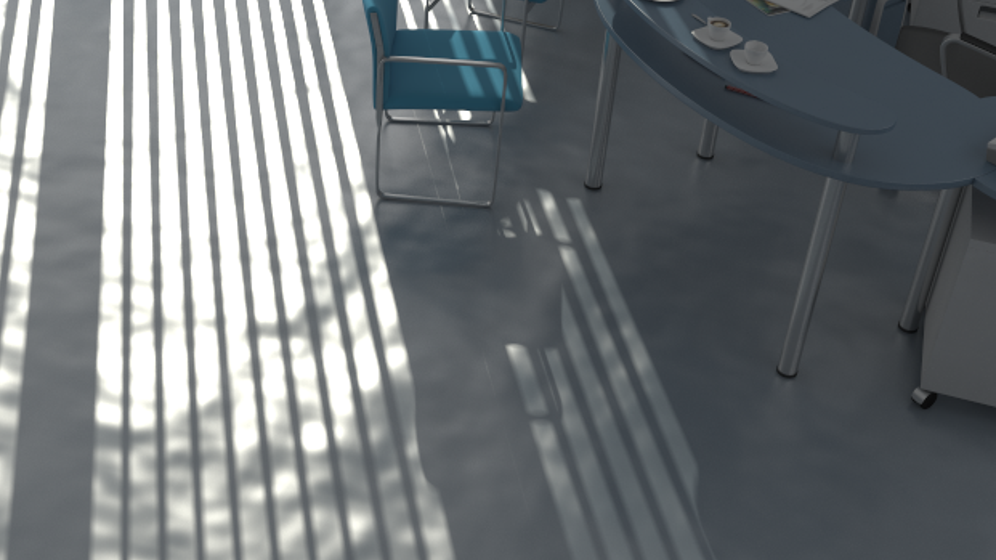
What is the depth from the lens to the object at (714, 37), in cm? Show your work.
Edge pixels: (691, 32), (740, 43)
True size parallel to the image plane ≈ 13.9 cm
Size in pixels = √((740 - 691)² + (43 - 32)²) = 50 px
Focal length ≈ 1420 px
Depth = focal length × true size / size in pixels = 1420 × 13.9 / 50 = 394.8 cm
